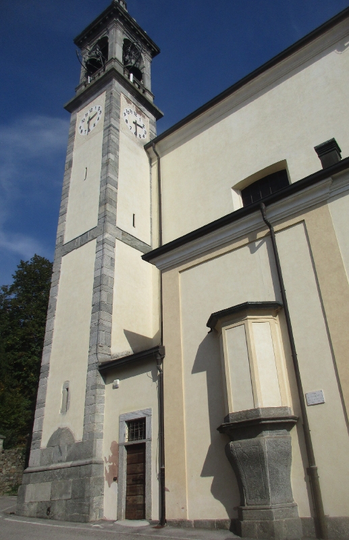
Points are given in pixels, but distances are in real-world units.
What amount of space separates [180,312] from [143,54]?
14141 millimetres

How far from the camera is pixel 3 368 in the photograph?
21.7 metres

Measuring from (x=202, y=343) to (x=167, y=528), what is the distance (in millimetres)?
3320

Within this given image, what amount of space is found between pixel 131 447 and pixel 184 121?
9.85 m

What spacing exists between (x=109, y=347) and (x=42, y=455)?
10.1ft

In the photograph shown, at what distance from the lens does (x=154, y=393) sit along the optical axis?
909 centimetres

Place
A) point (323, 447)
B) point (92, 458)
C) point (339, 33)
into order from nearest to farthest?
point (323, 447) < point (92, 458) < point (339, 33)

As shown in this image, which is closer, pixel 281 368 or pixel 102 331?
pixel 281 368

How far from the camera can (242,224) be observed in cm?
880

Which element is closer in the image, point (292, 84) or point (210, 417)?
point (210, 417)

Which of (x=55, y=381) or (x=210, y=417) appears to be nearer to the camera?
(x=210, y=417)

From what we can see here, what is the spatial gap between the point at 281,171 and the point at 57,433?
343 inches

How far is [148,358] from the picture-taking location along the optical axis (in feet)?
31.1

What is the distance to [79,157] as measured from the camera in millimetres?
14977

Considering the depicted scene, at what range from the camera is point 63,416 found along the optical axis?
34.4 feet

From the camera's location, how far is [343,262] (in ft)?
23.8

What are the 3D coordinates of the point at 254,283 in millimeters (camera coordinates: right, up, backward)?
(1558, -255, -8227)

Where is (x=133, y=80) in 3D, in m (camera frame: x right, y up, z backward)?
(-1.65, 7.57, -16.97)

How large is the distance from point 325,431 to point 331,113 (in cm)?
748

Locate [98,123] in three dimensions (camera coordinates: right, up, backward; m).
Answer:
(-2.66, 5.15, -14.95)

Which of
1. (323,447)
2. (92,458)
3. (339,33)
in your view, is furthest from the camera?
(339,33)

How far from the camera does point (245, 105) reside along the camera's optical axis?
41.1ft

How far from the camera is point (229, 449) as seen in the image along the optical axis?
6.89 meters
